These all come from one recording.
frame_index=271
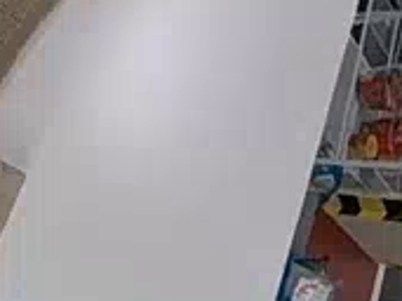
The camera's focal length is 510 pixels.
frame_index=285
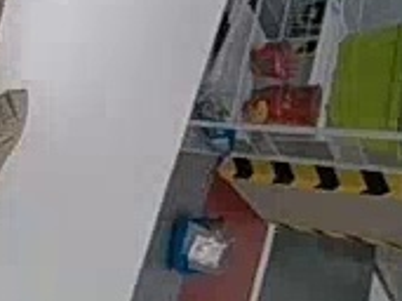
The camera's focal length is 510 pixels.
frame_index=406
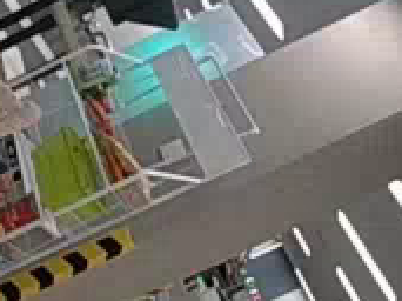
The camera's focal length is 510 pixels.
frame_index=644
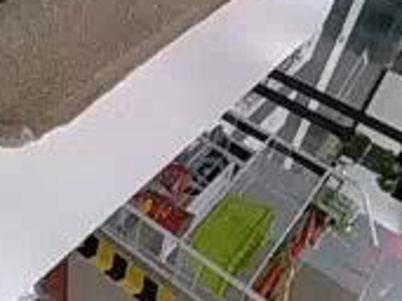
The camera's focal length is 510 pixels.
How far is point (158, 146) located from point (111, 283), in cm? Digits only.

199.7

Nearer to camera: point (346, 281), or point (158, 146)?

point (158, 146)

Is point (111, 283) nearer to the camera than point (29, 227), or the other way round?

point (29, 227)

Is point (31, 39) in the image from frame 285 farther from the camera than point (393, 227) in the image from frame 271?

no

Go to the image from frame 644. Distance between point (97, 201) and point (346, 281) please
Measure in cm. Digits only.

225.3

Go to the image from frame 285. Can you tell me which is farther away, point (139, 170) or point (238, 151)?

point (238, 151)

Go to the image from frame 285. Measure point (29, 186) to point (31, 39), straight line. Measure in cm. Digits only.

9.9

